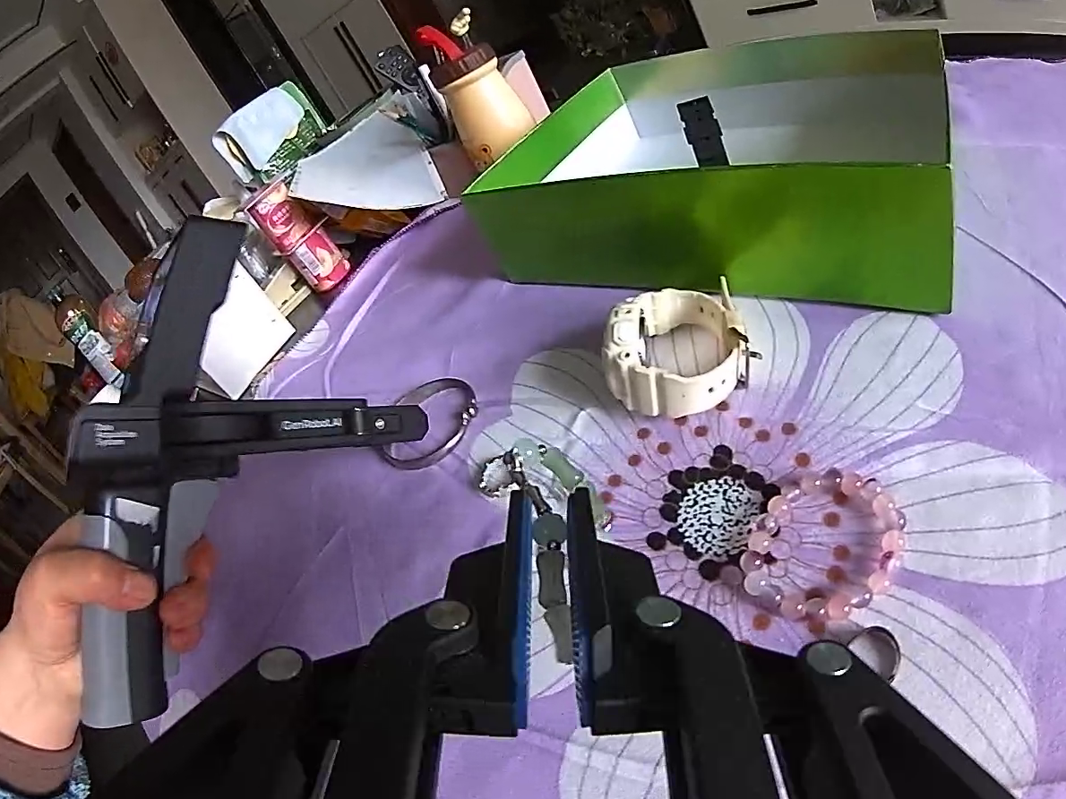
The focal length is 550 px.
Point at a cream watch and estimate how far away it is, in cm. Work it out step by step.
Position in the image: (652, 391)
Opposite edges: (605, 375), (743, 329)
Span in pixels = sqrt((743 - 605)^2 + (375 - 329)^2) = 145 px
Actual span ≈ 6.2 cm
Depth = focal length * actual span / span in pixels = 550 * 6.2 / 145 = 23.5 cm
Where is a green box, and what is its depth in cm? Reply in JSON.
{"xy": [831, 201], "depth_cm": 19.5}
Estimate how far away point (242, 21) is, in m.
2.887
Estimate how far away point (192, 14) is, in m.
2.719
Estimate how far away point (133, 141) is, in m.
3.249
